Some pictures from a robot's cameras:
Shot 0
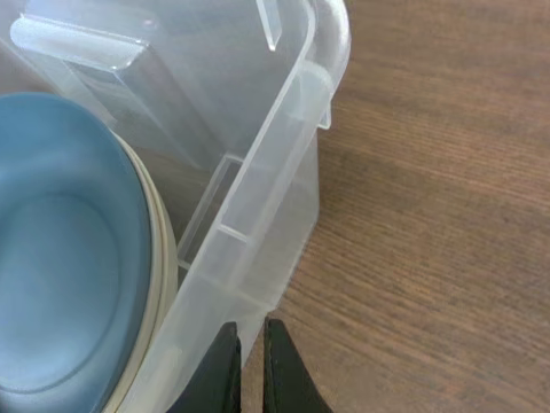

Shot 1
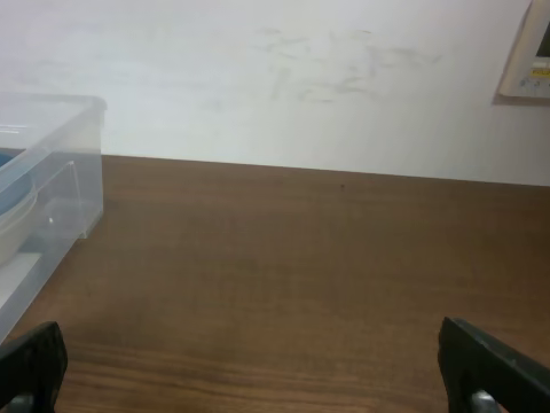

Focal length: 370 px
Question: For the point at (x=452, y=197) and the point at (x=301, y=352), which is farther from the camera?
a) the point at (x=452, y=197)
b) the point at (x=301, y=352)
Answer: a

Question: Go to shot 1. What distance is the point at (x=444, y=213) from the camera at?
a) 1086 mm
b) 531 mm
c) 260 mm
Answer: b

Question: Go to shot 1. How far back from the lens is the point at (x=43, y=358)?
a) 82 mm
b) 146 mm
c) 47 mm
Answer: a

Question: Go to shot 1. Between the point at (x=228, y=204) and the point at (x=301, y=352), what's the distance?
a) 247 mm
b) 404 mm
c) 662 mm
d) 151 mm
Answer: a

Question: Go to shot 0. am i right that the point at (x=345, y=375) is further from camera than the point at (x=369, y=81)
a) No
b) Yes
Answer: a

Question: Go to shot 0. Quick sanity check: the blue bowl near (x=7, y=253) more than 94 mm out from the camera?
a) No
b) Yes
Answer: b

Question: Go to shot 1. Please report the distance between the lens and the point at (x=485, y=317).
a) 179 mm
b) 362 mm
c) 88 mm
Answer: b

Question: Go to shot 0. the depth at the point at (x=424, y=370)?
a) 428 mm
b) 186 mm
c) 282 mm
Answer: b

